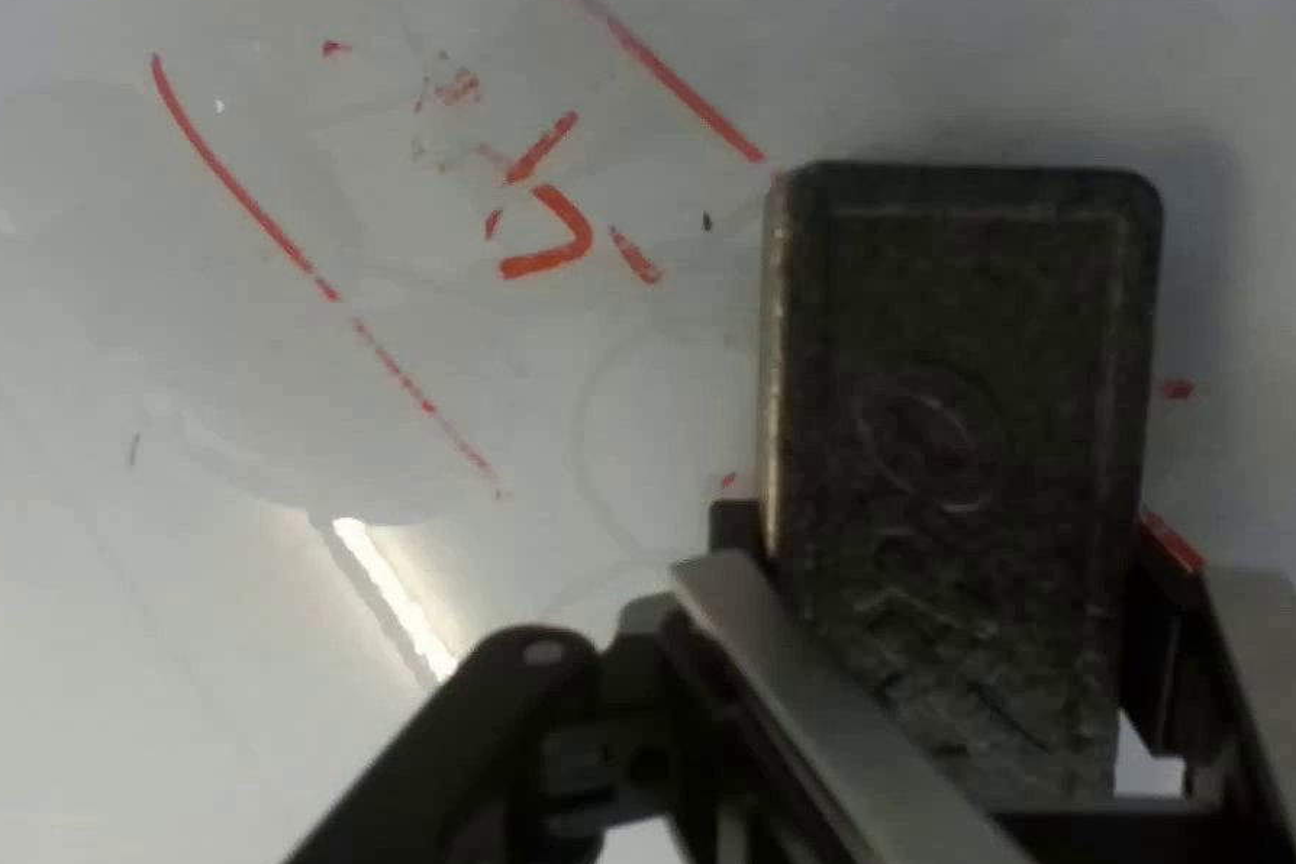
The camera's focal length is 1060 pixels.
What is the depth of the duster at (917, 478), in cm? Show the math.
True size ≈ 5.0 cm
Edge pixels: (759, 469), (1138, 492)
Size in the image = √((1138 − 759)² + (492 − 469)²) = 380 px
Depth = focal length × true size ÷ size in the image = 1060 × 5.0 ÷ 380 = 13.9 cm
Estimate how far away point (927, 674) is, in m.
0.144
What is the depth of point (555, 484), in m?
0.186
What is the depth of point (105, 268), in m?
0.196
